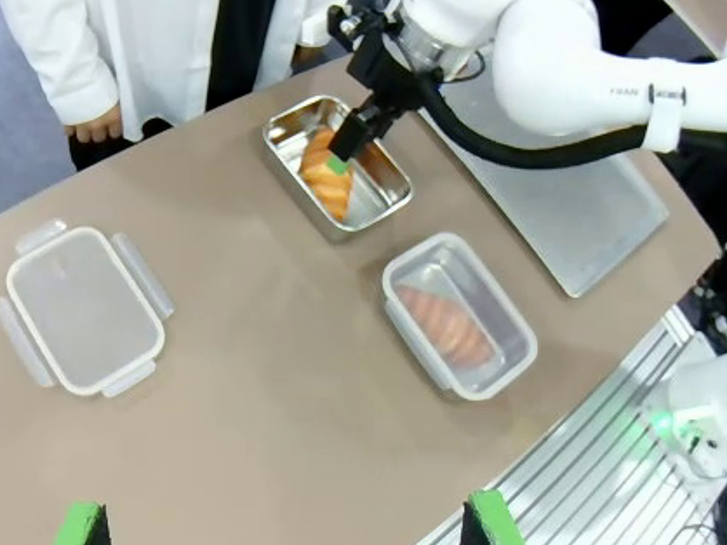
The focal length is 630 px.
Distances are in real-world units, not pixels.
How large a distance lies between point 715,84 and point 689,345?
0.739m

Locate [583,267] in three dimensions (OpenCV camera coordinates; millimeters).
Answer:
(323, -12, 891)

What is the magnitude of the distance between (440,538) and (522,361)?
0.279 meters

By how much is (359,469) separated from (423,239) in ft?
1.027

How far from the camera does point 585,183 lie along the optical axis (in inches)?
38.01

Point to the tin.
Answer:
(338, 168)

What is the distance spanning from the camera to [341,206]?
0.779 meters

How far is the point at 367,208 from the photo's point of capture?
2.692 feet

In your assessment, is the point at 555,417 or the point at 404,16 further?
the point at 555,417

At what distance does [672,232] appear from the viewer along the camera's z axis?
98.9 centimetres

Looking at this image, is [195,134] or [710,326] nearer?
[195,134]

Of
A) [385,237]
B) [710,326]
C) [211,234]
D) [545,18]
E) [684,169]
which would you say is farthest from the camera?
[684,169]

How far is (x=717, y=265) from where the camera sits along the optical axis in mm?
2062

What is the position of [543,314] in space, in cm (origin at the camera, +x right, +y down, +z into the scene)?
(24.6, 5.3, 83.8)

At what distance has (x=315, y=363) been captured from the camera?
28.07 inches

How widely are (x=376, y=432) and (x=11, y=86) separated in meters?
1.662

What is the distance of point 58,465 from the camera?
583 millimetres

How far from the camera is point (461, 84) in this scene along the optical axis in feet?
3.202
